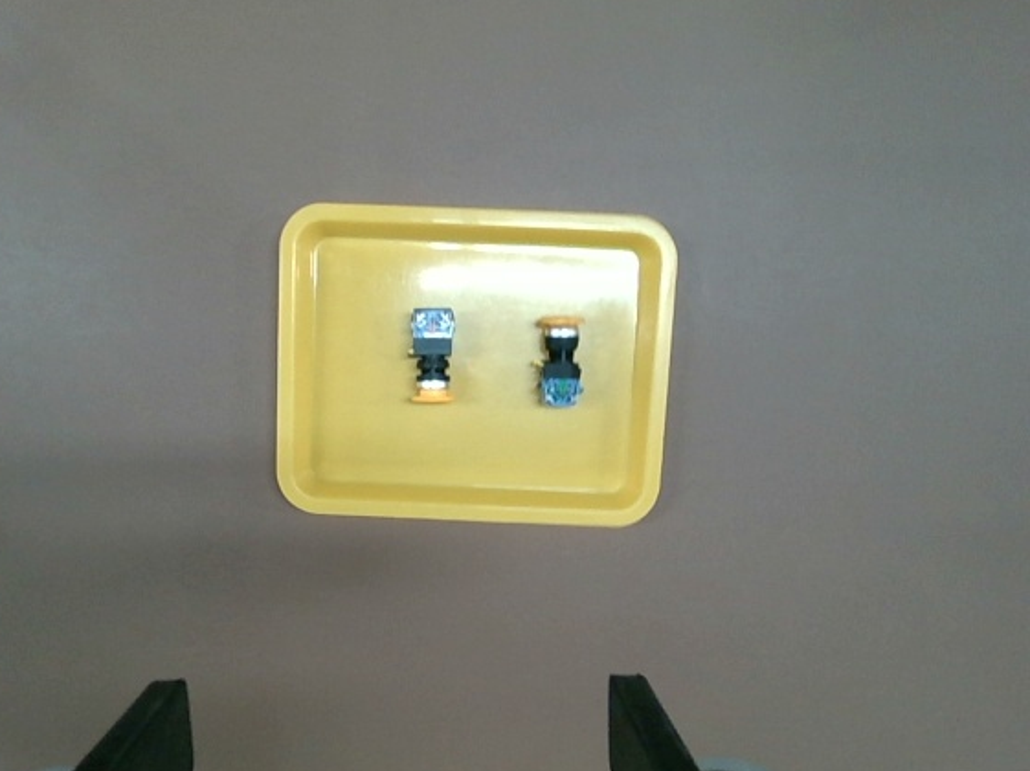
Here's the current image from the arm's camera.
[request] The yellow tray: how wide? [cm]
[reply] 33 cm
